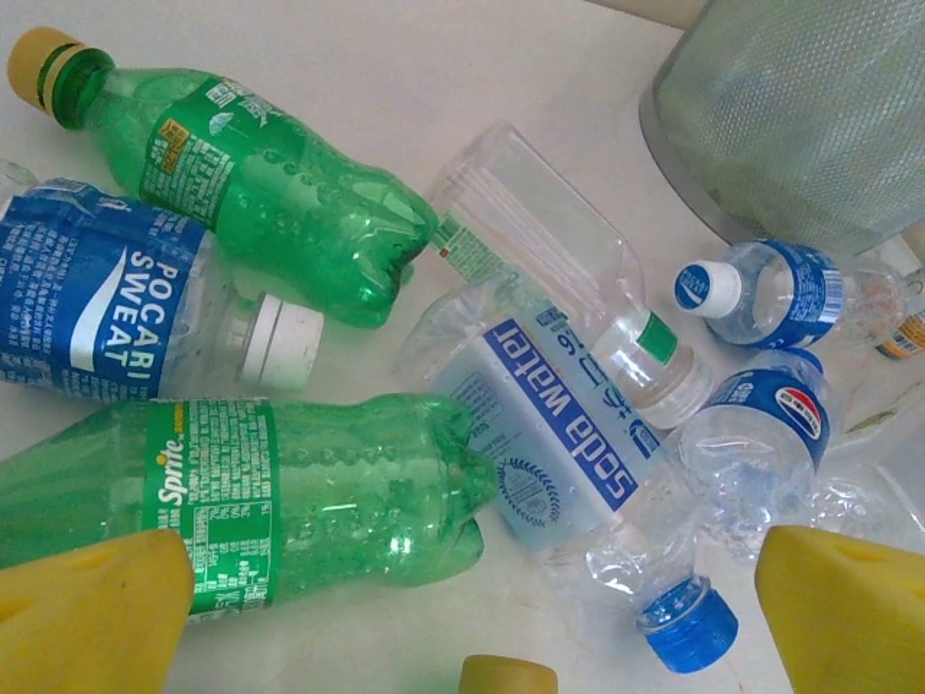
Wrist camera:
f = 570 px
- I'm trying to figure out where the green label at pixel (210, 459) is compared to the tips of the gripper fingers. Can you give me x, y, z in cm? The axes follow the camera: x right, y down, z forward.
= (-6.4, -0.7, 4.7)
